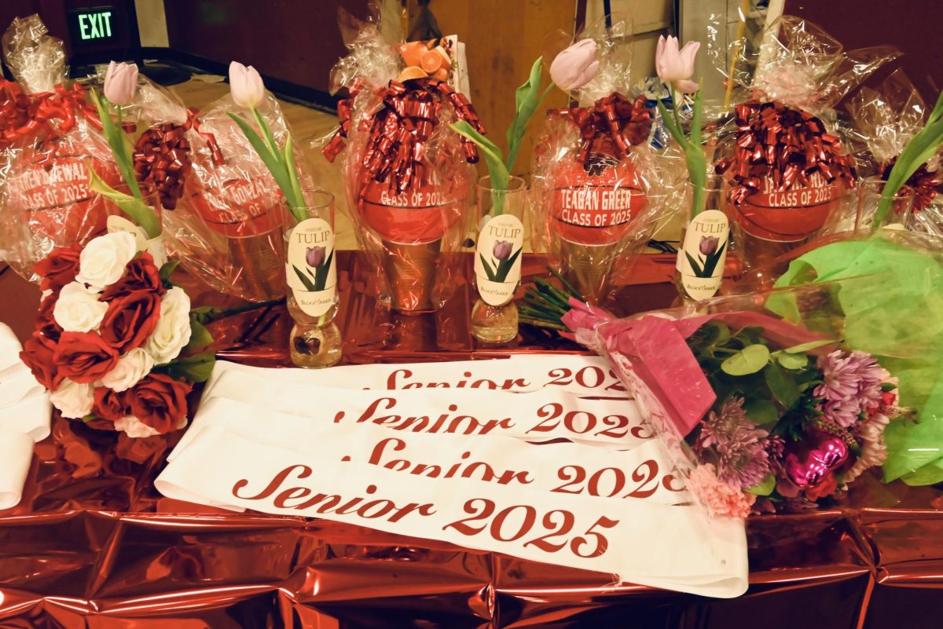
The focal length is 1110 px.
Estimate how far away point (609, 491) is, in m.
1.146
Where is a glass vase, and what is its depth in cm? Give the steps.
Location: (313, 283)
Endpoints: (311, 190), (315, 367)
Size in the image = sqrt((315 - 311)**2 + (367 - 190)**2) = 177 px
Actual size ~ 20.6 cm
Depth = focal length * actual size / size in the image = 1110 * 20.6 / 177 = 129.2 cm
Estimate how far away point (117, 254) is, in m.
1.180
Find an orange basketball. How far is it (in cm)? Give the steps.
Location: (787, 211)
Endpoints: (736, 222), (843, 194)
Size in the image = sqrt((843 - 736)**2 + (222 - 194)**2) = 111 px
Actual size ~ 13.7 cm
Depth = focal length * actual size / size in the image = 1110 * 13.7 / 111 = 137.0 cm
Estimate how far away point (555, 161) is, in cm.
138.4
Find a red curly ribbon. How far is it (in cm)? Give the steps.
Location: (405, 130)
Endpoints: (329, 160), (468, 102)
Size in the image = sqrt((468 - 329)**2 + (160 - 102)**2) = 151 px
Actual size ~ 18.1 cm
Depth = focal length * actual size / size in the image = 1110 * 18.1 / 151 = 133.1 cm
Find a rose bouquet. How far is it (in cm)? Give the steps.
Location: (116, 337)
Endpoints: (72, 245), (161, 433)
Size in the image = sqrt((161 - 72)**2 + (433 - 245)**2) = 208 px
Actual size ~ 22.3 cm
Depth = focal length * actual size / size in the image = 1110 * 22.3 / 208 = 119.0 cm
